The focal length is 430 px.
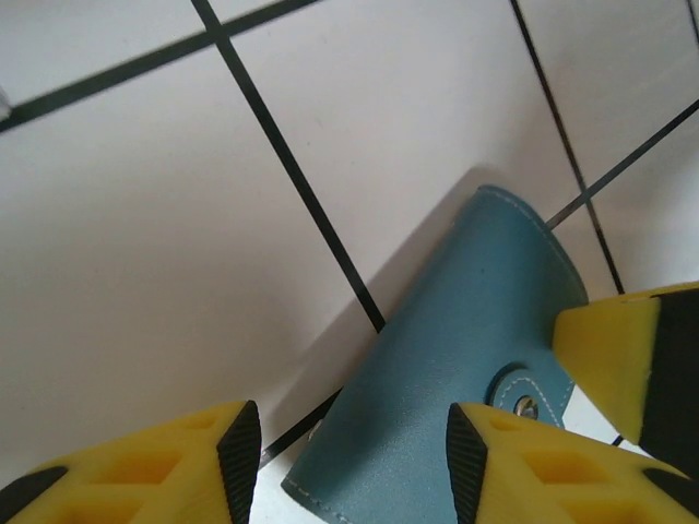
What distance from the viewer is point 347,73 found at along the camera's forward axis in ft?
0.399

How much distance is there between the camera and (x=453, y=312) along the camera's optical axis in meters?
0.119

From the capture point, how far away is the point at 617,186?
174 millimetres

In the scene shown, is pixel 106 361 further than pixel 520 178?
No

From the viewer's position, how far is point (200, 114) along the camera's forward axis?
4.16 inches

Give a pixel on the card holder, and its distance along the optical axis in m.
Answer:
(459, 349), 0.118 m

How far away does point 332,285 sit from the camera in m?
0.123

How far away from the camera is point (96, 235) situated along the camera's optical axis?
9.8 cm

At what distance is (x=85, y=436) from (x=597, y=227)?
0.599ft

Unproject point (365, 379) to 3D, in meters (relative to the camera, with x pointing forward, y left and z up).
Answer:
(0.113, -0.005, -0.030)

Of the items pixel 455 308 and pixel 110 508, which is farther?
pixel 455 308

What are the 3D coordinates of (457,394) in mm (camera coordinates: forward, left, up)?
(116, -30, -35)

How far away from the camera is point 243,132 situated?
4.34 inches

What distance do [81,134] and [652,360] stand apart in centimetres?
13.9

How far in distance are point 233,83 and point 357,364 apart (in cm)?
8.4

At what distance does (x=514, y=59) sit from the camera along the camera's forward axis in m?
0.147

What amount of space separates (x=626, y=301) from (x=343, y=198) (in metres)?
0.078

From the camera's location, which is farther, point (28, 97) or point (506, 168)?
point (506, 168)
